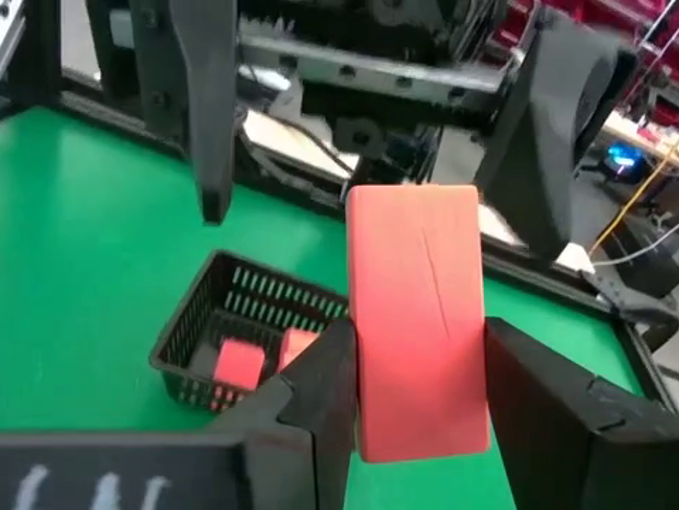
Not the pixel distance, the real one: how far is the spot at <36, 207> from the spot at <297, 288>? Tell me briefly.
Close to 22.4 cm.
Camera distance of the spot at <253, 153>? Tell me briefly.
Roughly 51.2 cm from the viewpoint.
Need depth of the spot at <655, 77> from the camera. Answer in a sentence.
It's 230.2 cm away.
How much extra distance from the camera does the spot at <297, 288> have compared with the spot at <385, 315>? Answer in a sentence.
The gap is 25.4 cm.
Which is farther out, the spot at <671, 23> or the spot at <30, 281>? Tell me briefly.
The spot at <671, 23>, I'd say.
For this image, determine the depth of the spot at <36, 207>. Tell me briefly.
Somewhere near 38.4 cm.
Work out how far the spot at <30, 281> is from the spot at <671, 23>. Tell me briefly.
Close to 423.2 cm.
